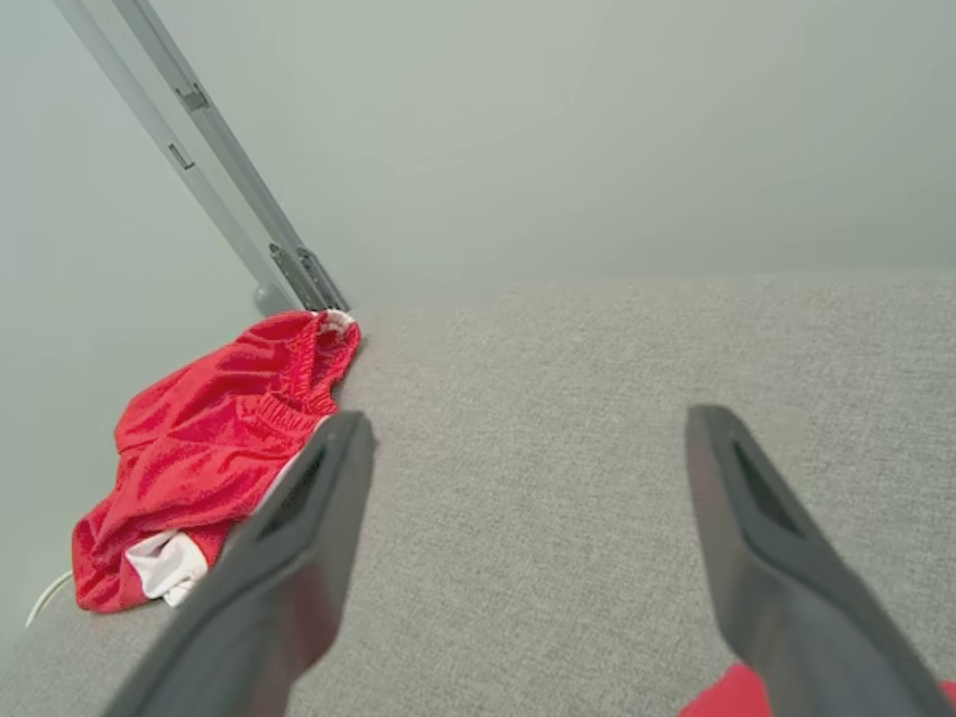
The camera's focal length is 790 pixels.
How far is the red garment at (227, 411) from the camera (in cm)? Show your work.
True size: about 23.9 cm
Edge pixels: (77, 599), (308, 311)
Size in the image = sqrt((308 - 77)^2 + (599 - 311)^2) = 369 px
Distance = focal length * true size / size in the image = 790 * 23.9 / 369 = 51.2 cm
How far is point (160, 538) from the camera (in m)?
0.456
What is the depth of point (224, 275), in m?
1.069
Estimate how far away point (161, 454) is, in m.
0.475
